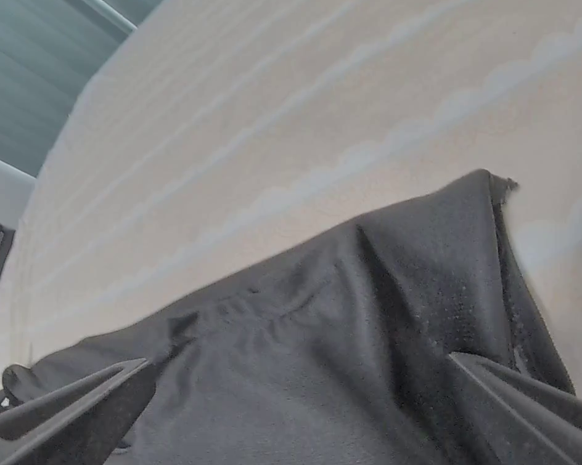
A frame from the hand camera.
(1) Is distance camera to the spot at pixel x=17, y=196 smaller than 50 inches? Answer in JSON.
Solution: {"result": false}
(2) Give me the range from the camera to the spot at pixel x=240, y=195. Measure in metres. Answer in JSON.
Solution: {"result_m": 0.211}
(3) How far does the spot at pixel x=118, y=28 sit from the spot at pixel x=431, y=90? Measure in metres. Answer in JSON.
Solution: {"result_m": 1.688}
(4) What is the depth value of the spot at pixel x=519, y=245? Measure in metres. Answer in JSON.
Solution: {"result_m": 0.105}
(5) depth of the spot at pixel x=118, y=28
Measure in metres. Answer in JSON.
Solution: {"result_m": 1.244}
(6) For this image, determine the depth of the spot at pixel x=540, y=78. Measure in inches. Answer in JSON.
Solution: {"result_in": 4.5}
